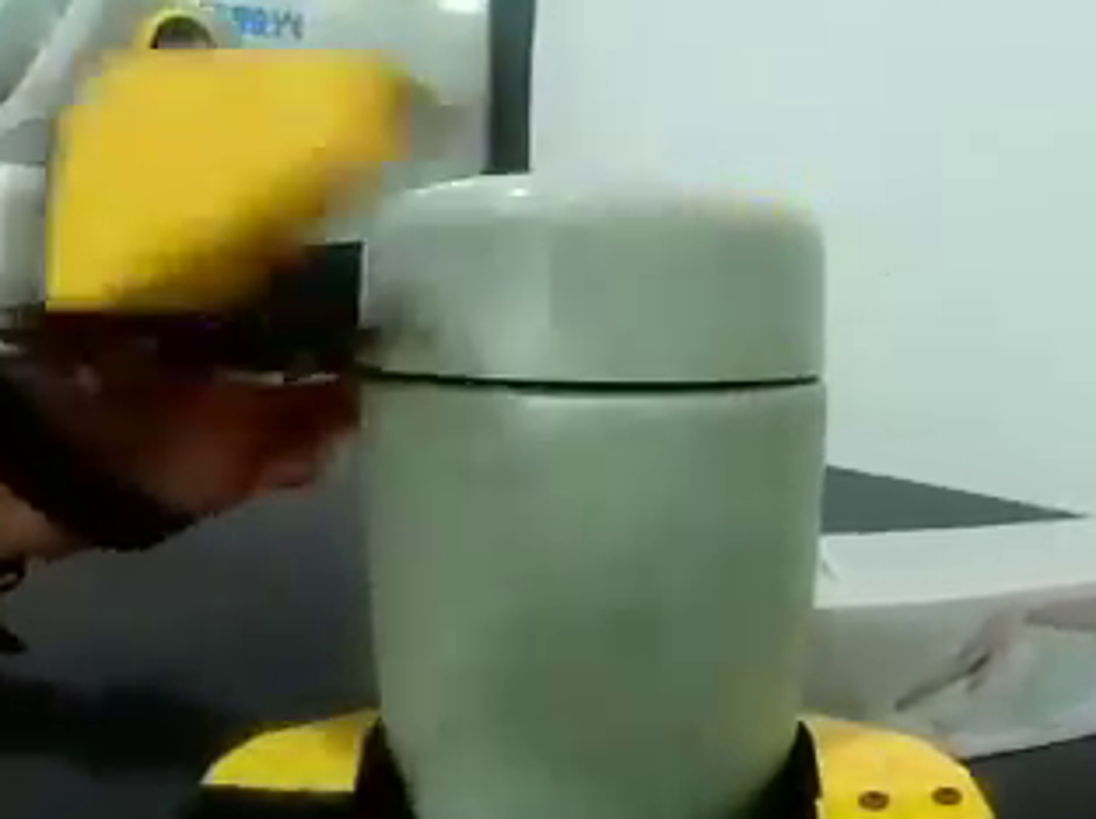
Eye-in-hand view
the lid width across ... 1.8 centimeters
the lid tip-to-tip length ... 4.9 centimeters
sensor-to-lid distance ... 6.8 centimeters
